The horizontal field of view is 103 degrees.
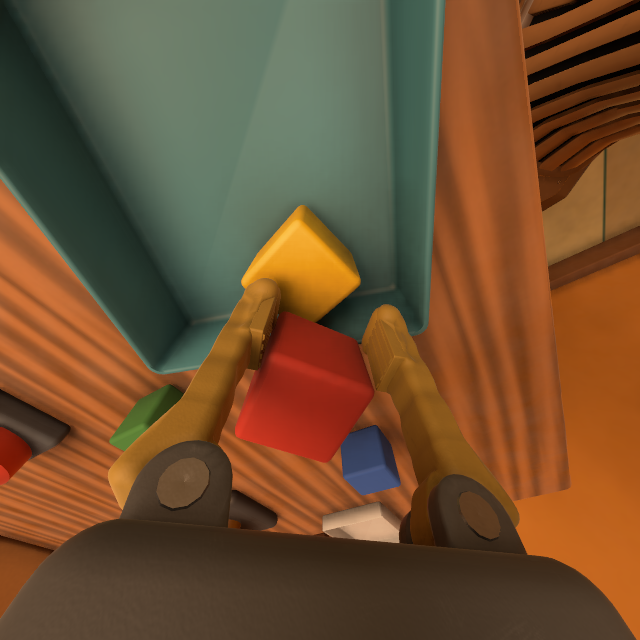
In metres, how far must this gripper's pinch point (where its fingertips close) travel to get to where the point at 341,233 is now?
0.069

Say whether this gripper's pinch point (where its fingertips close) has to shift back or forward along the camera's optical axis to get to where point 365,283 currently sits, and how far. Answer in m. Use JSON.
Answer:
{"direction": "forward", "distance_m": 0.057}

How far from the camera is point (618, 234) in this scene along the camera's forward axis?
917 millimetres

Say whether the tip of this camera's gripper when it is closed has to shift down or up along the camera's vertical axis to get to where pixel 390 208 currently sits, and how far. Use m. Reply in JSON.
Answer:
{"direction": "up", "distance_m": 0.071}

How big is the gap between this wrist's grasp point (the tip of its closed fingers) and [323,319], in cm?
4.4

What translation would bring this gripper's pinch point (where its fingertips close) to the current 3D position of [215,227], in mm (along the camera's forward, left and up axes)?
(34, 72, 61)

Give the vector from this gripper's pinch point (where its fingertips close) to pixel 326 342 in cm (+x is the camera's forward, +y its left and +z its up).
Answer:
(-0.9, -0.1, -1.3)

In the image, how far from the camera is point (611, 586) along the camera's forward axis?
0.444m

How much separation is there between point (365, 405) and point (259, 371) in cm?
4.8

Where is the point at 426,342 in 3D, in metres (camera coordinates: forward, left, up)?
(0.230, -0.097, -0.021)

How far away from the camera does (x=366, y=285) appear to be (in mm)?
194

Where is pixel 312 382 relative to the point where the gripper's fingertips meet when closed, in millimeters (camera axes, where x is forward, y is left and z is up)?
(-33, 5, -27)

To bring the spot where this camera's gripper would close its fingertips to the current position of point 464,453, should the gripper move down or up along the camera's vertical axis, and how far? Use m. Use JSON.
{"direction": "down", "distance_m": 0.040}

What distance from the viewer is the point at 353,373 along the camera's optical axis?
0.112 metres

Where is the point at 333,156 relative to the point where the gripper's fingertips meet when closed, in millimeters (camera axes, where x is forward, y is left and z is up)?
(12, -6, 95)

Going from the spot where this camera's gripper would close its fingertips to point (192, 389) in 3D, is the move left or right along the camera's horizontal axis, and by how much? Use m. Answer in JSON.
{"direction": "left", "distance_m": 0.037}

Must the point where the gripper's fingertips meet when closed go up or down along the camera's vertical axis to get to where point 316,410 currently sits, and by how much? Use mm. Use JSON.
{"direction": "down", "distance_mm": 41}

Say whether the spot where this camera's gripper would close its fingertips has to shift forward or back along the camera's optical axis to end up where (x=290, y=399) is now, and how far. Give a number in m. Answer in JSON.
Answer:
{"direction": "back", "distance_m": 0.030}

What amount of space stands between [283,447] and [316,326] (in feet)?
0.203

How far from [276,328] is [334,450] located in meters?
0.064
